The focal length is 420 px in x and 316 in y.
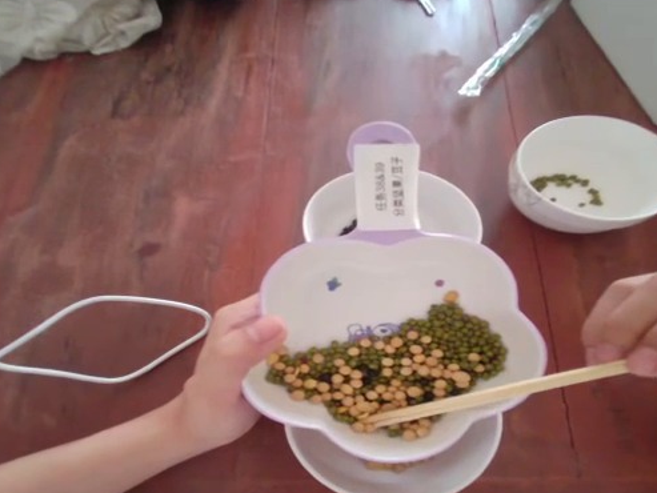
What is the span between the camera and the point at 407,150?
0.660 feet

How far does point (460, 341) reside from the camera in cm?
22.1

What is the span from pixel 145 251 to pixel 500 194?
0.960 ft

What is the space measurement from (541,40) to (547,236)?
28.6cm

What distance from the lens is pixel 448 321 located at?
22.3 centimetres

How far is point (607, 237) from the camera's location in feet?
1.140

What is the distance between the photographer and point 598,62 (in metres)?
0.461

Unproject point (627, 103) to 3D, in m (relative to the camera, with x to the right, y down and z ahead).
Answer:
(0.282, -0.174, 0.432)

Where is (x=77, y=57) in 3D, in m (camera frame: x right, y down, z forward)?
(-0.235, -0.228, 0.446)

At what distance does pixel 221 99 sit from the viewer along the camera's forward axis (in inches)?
16.64

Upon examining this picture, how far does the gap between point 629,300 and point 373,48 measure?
41.5 centimetres

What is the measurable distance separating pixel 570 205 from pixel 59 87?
46.9 centimetres

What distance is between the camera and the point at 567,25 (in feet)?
1.602

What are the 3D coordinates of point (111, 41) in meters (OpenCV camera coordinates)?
(-0.201, -0.246, 0.446)

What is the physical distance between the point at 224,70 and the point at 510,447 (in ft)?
1.603

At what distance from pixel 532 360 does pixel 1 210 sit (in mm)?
411

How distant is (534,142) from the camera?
12.89 inches

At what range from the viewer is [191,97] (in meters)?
0.425
